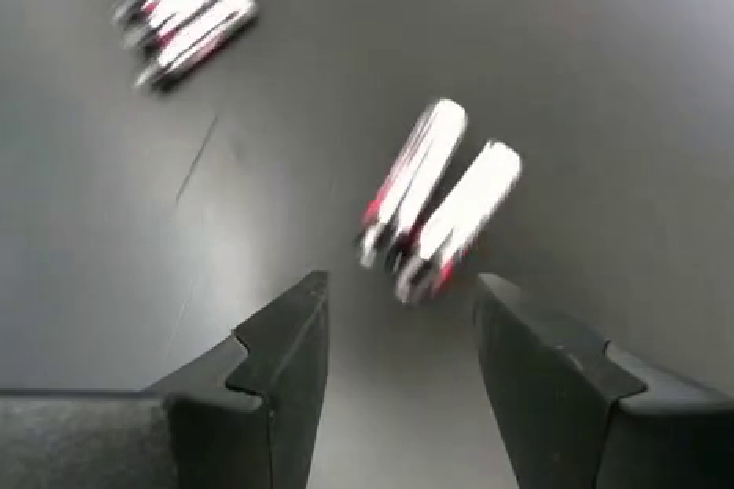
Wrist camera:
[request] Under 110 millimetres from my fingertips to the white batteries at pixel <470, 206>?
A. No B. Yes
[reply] B
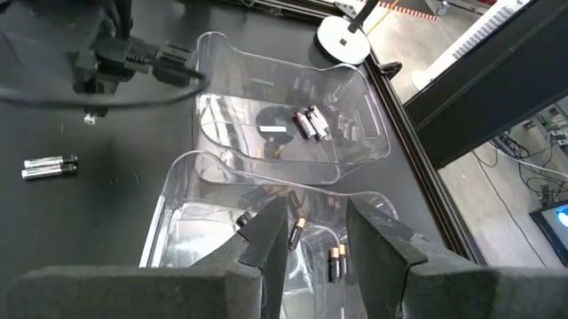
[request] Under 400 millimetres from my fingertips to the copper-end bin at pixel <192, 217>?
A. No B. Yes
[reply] B
